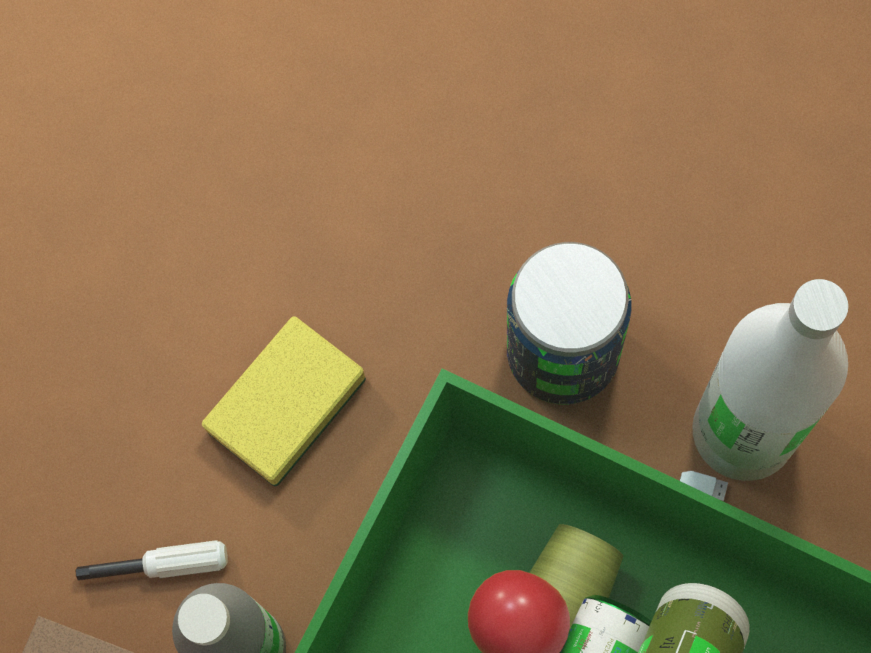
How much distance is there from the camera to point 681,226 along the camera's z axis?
4.071 feet

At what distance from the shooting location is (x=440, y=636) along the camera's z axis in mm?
1154

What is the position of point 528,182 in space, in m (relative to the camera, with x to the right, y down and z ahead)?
(0.072, -0.111, 1.256)

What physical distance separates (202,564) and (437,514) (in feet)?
0.56

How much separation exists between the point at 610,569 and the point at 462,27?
0.46 meters

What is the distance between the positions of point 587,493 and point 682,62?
1.164 ft

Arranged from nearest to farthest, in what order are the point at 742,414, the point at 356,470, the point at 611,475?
the point at 742,414, the point at 611,475, the point at 356,470

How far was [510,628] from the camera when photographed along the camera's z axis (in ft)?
3.36

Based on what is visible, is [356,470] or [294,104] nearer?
[356,470]

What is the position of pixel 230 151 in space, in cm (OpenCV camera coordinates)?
(-16.1, -13.7, 127.4)

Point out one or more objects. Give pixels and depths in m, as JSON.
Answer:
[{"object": "screwdriver", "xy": [164, 562], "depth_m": 1.161}]

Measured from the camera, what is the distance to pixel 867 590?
106.1 centimetres

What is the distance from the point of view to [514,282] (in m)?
1.09

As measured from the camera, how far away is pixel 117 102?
129.0 cm

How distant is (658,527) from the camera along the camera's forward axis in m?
1.17

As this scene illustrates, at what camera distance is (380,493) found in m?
1.07

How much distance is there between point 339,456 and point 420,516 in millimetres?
76

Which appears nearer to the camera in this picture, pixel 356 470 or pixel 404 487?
pixel 404 487
